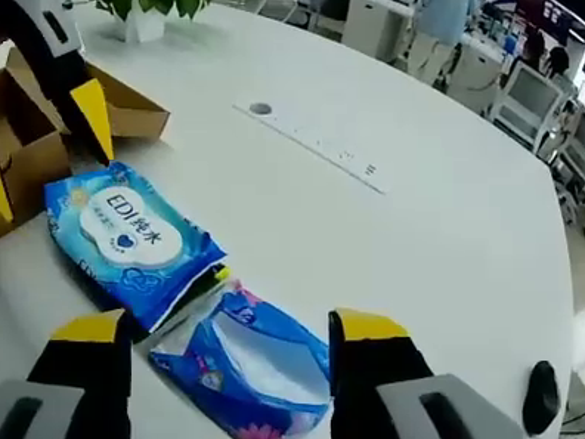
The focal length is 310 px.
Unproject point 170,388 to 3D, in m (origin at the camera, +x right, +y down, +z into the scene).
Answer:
(-0.090, 0.141, 0.213)

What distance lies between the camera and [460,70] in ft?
7.462

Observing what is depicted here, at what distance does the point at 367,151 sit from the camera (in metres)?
0.493

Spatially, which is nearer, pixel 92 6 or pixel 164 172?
pixel 164 172

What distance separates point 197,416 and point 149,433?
4.1cm

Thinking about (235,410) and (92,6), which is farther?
(92,6)

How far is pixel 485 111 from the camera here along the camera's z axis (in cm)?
215.7

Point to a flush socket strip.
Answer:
(316, 147)

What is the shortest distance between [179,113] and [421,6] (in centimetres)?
257.5

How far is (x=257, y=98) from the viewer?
0.531 metres

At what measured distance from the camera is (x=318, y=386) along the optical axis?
0.192 meters

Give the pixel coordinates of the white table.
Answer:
(420, 228)

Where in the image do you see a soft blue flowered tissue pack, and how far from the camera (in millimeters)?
(250, 368), 192 millimeters

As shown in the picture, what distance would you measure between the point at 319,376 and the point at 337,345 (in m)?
0.123

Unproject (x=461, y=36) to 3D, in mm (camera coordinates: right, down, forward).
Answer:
(1637, -1533, 2164)

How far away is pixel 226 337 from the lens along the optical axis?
204 mm

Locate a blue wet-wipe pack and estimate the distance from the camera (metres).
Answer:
(124, 235), 0.242 metres

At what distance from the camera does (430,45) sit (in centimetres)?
214.2

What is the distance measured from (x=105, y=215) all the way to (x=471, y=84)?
2.964m

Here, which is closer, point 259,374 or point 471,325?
point 259,374

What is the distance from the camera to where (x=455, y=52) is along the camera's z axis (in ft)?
7.287

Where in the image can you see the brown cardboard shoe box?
[21, 147]
